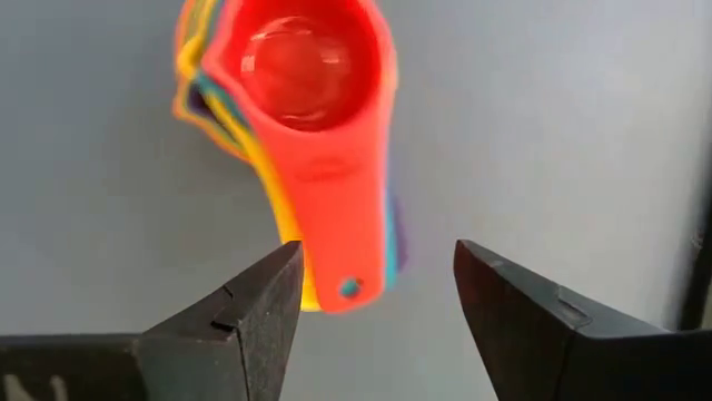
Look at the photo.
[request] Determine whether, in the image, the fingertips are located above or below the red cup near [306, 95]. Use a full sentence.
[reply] In the image, the fingertips are below the red cup near [306, 95].
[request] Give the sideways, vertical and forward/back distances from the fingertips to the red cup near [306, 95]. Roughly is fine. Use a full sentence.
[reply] From the current fingertip position, the red cup near [306, 95] is reached by moving 29 mm to the left, 46 mm up and 47 mm forward.
